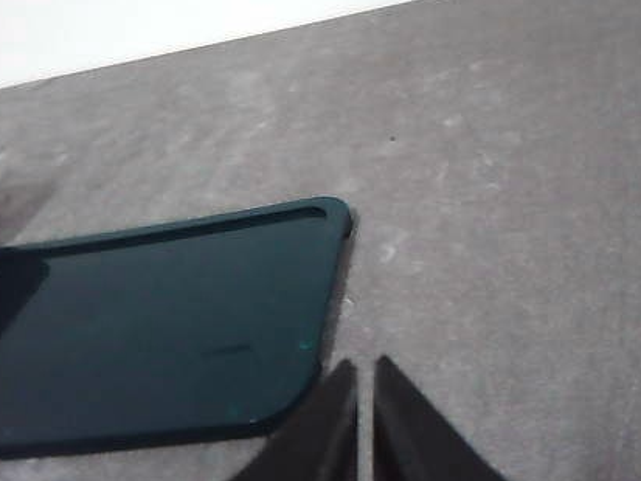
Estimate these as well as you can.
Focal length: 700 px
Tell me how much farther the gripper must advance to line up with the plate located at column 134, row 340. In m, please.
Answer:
0.195 meters
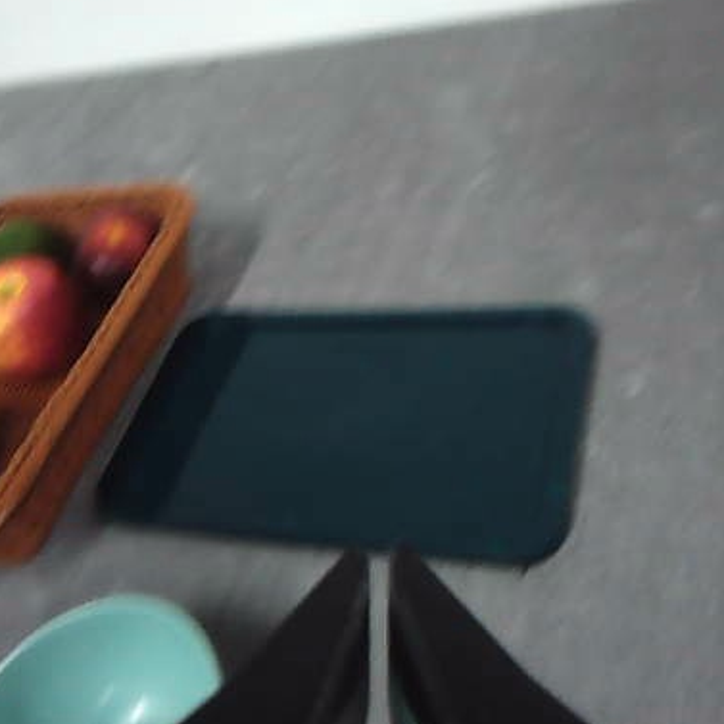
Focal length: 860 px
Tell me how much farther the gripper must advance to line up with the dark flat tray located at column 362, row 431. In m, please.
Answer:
0.322 meters
